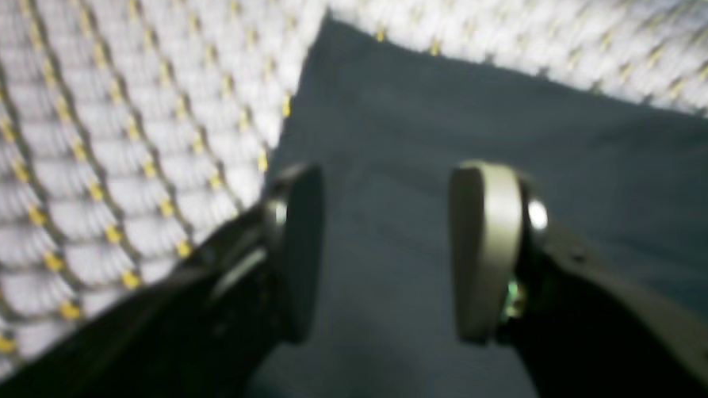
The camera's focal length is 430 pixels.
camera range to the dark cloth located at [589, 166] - 9.8 inches
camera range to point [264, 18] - 11.7 inches
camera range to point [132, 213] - 9.2 inches
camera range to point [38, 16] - 11.6 inches
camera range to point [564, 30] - 12.0 inches
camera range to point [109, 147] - 10.0 inches
